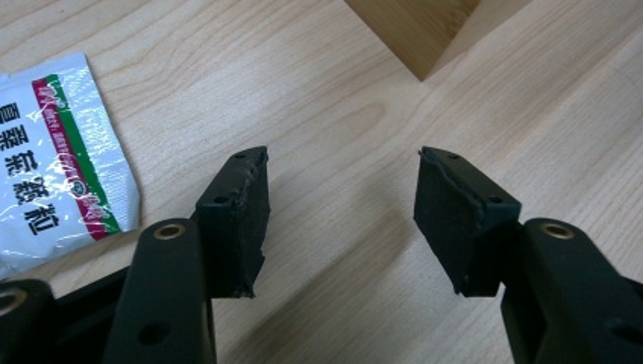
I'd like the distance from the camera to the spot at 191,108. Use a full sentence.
Seen from the camera, the spot at 191,108 lies at a depth of 11.4 cm.
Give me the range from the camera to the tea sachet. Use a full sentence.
Along the camera's viewing axis, the tea sachet is 9.5 cm out.
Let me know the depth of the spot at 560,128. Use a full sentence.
Measured from the camera, the spot at 560,128 is 13.2 cm away.
